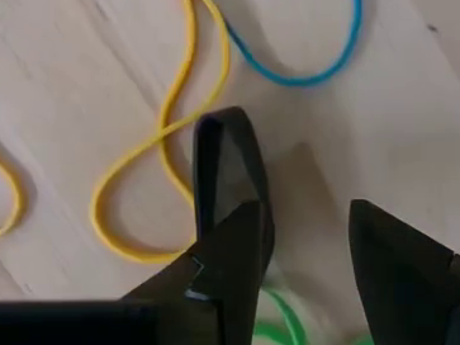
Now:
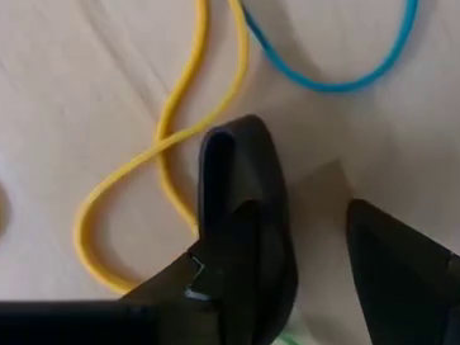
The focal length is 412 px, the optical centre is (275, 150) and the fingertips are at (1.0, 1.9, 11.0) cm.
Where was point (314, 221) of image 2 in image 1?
[291, 194]
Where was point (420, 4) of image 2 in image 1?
[363, 15]
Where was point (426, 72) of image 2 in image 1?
[371, 68]
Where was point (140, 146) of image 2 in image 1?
[143, 135]
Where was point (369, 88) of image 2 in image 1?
[327, 81]
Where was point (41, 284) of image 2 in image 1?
[62, 256]
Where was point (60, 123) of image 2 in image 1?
[77, 119]
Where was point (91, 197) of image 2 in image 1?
[105, 180]
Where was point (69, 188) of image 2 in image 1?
[85, 173]
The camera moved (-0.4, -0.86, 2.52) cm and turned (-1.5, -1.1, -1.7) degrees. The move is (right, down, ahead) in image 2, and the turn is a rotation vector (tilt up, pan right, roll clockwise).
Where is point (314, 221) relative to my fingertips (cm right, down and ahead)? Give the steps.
In image 1: (291, 194)
Lens distortion: small
With the camera's turn undone = (291, 194) rotated by (1.5, 1.1, 1.7) degrees = (298, 184)
Shift in y = 184 - 221 = -37 px
Pixels from centre = 184 - 150 = 34 px
Depth = (focal length × move down - pixels from centre × move ahead) / shift = (412 × (-0.86) - 34 × 2.52) / (-37) = (-354.32 - 85.68) / (-37) = -440 / (-37) = 11.9 cm
Right of the camera = (x - centre x) × depth / focal length = (314 - 275) × 11.9 / 412 = 1.1 cm
Down from the camera = (y - centre y) × depth / focal length = (221 - 150) × 11.9 / 412 = 2.1 cm
Offset = (right, down, depth) - fingertips = (1.1, 2.1, 11.9) - (1.0, 1.9, 11.0) = (0.1, 0.2, 0.9) cm
Between the fingers? maybe
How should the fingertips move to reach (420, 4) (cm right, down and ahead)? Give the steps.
In image 1: (363, 15)
Lens distortion: small
With the camera's turn undone = (363, 15) rotated by (1.5, 1.1, 1.7) degrees = (376, 5)
Shift in x = 376 - 420 = -44 px
Pixels from centre = 376 - 275 = 101 px
Depth = (focal length × move right - pixels from centre × move ahead) / shift = (412 × (-0.4) - 101 × 2.52) / (-44) = (-164.8 - 254.52) / (-44) = -419.32 / (-44) = 9.5 cm
Right of the camera = (x - centre x) × depth / focal length = (420 - 275) × 9.5 / 412 = 3.3 cm
Down from the camera = (y - centre y) × depth / focal length = (4 - 150) × 9.5 / 412 = -3.4 cm
Offset = (right, down, depth) - fingertips = (3.3, -3.4, 9.5) - (1.0, 1.9, 11.0) = (2.3, -5.3, -1.5) cm
Between the fingers? no
